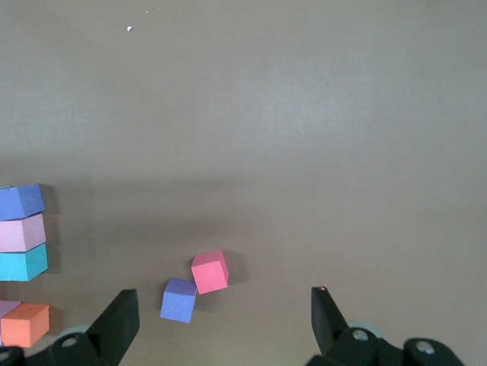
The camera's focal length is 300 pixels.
lateral delta fingertips to the red cube seen at (209, 272)
56 millimeters left
Distance from the jaw tips to the red cube seen at (209, 272) along the approach axis?
400 millimeters
